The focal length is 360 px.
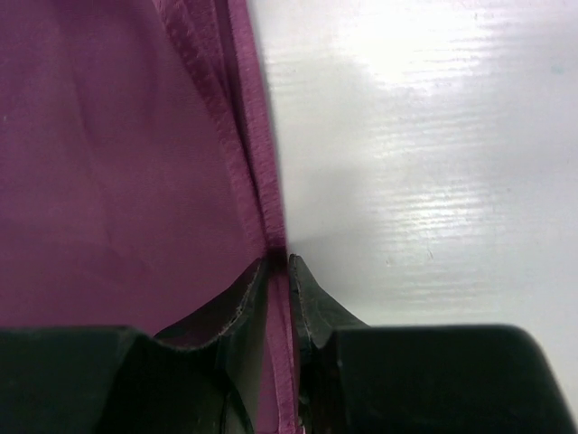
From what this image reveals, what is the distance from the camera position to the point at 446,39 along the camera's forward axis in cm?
12.2

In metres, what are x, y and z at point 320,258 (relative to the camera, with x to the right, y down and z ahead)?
(0.013, 0.016, 0.153)

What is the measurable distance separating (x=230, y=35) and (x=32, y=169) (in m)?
0.103

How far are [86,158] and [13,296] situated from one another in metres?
0.090

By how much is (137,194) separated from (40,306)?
89 mm

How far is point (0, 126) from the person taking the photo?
14.6 cm

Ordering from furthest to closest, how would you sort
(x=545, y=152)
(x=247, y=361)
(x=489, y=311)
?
1. (x=489, y=311)
2. (x=545, y=152)
3. (x=247, y=361)

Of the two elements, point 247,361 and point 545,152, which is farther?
point 545,152

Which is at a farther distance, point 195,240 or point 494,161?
point 195,240

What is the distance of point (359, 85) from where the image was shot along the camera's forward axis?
129mm

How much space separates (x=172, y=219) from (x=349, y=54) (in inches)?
3.84

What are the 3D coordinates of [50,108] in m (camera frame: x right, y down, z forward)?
(-0.097, -0.045, 0.143)

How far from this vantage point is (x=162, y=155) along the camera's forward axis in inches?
5.75

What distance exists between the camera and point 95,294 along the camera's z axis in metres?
0.177

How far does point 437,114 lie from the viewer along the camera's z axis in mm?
130

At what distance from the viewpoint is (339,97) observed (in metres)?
0.131

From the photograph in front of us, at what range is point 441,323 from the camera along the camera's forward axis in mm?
158
